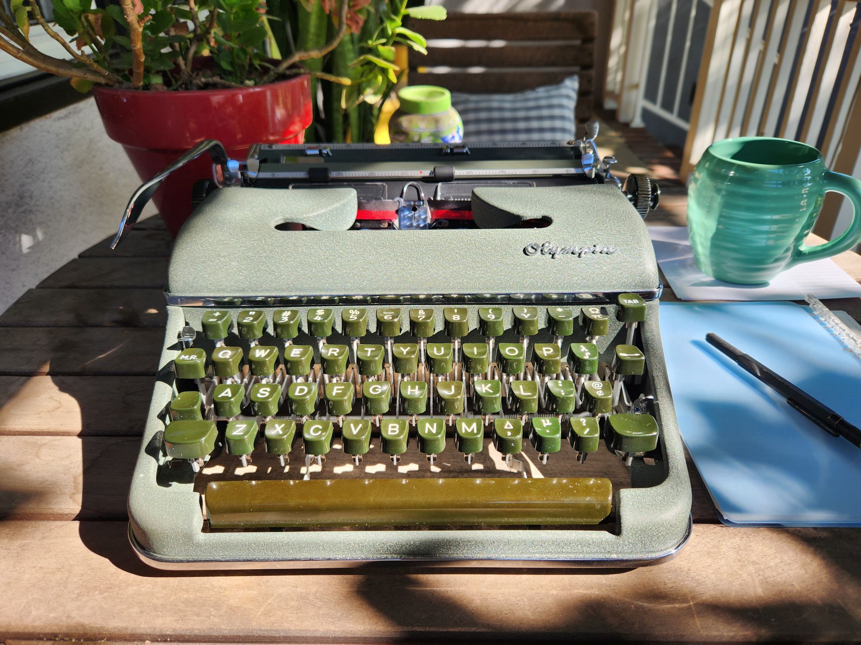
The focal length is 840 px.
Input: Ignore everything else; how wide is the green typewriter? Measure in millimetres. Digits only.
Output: 312
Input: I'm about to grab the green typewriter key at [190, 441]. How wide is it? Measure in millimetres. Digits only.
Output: 29
